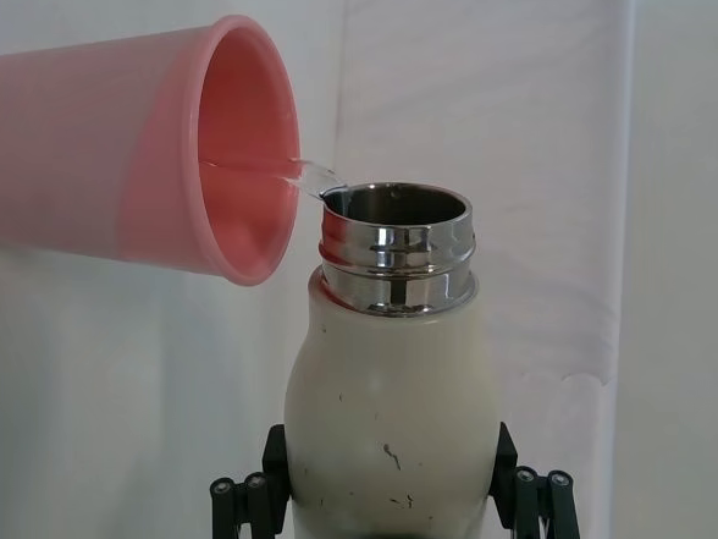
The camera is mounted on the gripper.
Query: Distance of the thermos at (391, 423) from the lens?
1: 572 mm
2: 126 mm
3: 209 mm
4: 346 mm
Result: 2
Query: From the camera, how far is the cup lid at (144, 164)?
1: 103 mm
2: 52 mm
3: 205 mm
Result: 1
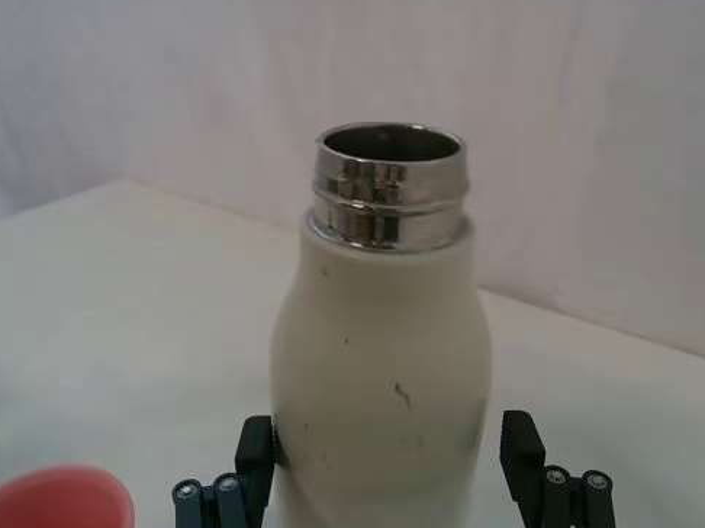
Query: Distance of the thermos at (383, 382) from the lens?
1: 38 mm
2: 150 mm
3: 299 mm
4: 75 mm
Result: 2
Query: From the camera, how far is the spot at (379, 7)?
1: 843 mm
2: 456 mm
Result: 2
